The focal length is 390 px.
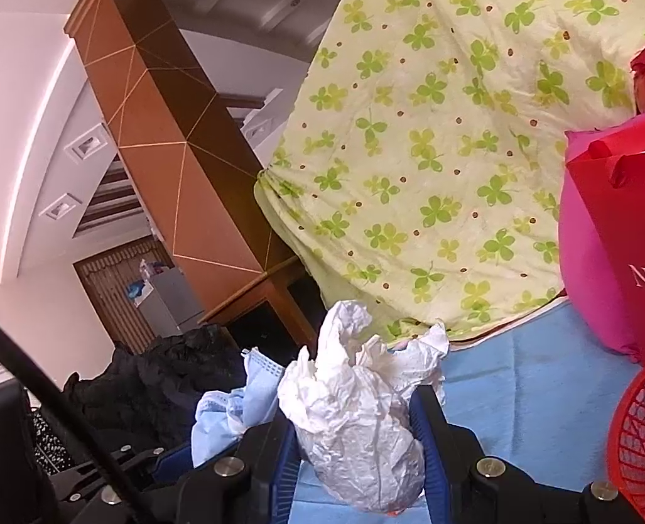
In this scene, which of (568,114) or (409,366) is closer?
(409,366)

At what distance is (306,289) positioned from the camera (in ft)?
4.754

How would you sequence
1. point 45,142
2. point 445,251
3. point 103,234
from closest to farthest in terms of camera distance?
point 445,251 < point 45,142 < point 103,234

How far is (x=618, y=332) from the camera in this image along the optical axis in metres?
0.464

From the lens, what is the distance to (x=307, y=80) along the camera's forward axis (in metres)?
1.322

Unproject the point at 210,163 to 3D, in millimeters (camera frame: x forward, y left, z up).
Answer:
(1390, 426, 377)

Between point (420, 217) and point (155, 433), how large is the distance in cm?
102.4

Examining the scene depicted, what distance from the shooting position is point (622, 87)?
0.461 meters

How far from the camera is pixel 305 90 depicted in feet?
4.380

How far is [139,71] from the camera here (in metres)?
1.351

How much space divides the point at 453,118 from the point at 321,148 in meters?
0.482

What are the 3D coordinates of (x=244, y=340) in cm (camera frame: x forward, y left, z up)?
(147.5, 30.9, -30.6)

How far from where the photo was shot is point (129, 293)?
408.7cm

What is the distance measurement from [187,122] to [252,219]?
478mm

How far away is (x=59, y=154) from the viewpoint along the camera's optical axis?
8.303ft

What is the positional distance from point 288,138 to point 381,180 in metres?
0.412

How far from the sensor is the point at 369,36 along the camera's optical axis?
3.795 feet

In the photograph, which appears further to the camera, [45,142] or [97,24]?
[45,142]

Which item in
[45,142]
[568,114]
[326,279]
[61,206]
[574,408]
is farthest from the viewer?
[61,206]

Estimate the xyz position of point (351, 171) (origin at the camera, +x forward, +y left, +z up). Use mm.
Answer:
(1300, -96, 310)

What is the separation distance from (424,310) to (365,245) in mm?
307

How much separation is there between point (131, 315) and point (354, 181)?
12.321 ft
